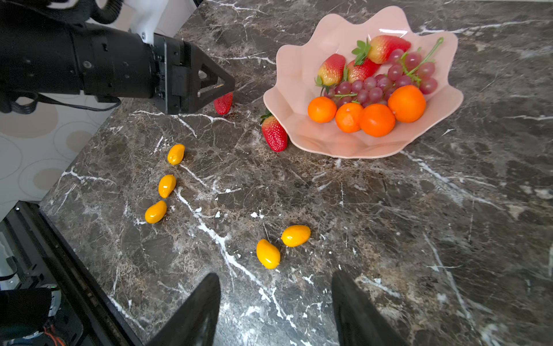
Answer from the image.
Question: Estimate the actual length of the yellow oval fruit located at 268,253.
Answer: ~36 mm

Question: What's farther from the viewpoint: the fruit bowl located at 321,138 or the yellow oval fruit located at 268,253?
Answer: the fruit bowl

